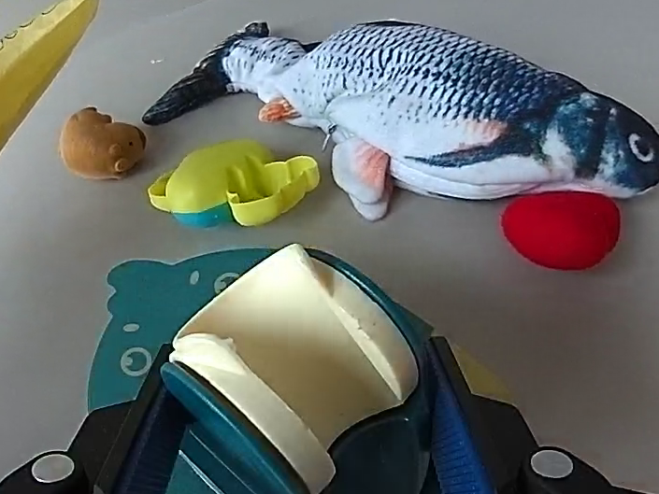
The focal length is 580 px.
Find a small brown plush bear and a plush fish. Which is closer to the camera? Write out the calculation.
Small brown plush bear: at (103, 144), depth ≈ 27.7 cm
Plush fish: at (444, 109), depth ≈ 22.1 cm
Compare the depths: 22.1 < 27.7
Closer: plush fish
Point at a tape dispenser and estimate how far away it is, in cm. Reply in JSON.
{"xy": [304, 380], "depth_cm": 8.9}
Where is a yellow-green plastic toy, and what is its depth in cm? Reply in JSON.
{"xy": [238, 184], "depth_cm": 23.3}
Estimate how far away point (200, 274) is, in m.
0.146
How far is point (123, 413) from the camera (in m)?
0.088
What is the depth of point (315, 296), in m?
0.092
